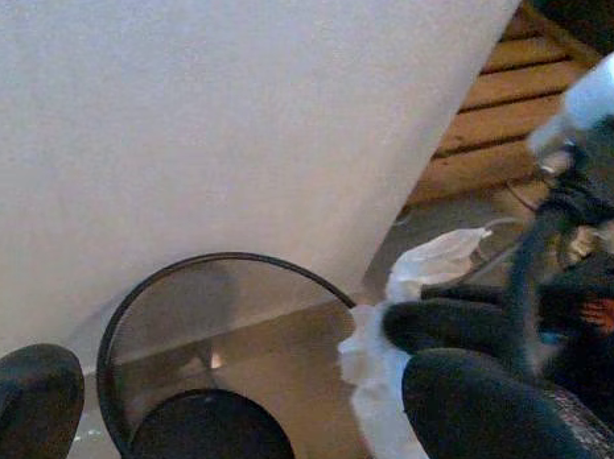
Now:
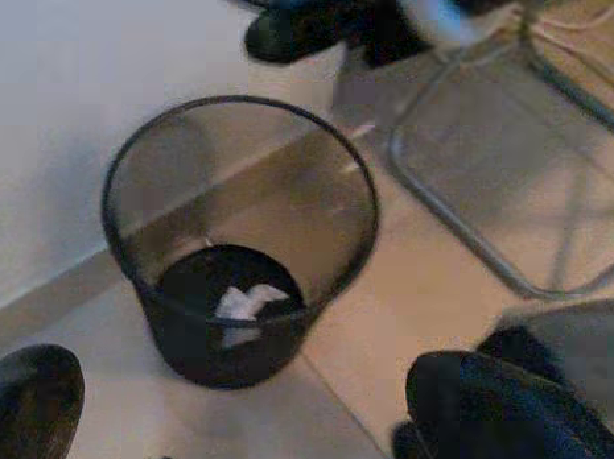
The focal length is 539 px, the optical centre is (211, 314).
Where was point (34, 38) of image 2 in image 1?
[74, 169]
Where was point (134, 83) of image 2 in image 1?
[168, 224]
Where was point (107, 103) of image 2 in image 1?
[136, 237]
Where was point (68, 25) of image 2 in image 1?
[112, 162]
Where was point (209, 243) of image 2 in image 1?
[212, 384]
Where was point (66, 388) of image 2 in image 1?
on the gripper
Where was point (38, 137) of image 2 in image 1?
[56, 257]
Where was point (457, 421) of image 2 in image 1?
on the gripper
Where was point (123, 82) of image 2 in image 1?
[157, 221]
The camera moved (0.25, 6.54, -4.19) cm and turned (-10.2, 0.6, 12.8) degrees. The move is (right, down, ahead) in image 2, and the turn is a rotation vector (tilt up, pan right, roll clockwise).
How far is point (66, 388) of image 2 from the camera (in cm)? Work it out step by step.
Same point in image 1: it moves with the camera, so can't triangulate
Depth by eye ~ 9.2 cm
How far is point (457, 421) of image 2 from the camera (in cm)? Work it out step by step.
Same point in image 1: it moves with the camera, so can't triangulate
Depth by eye ~ 8.6 cm
